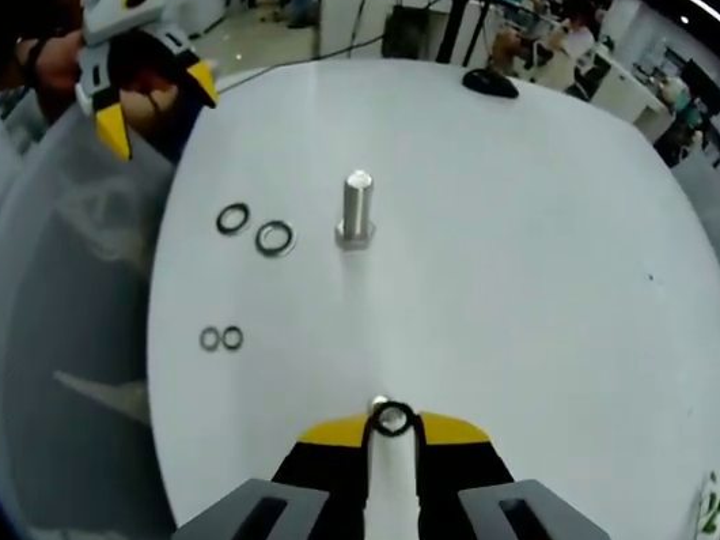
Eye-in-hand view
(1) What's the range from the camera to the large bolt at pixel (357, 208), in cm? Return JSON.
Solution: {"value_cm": 20}
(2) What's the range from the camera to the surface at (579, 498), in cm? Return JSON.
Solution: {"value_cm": 13}
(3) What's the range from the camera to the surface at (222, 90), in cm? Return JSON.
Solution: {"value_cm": 36}
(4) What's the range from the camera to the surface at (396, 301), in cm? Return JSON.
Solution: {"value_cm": 22}
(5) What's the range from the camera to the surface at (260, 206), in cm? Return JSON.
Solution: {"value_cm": 25}
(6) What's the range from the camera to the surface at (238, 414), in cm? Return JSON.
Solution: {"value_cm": 17}
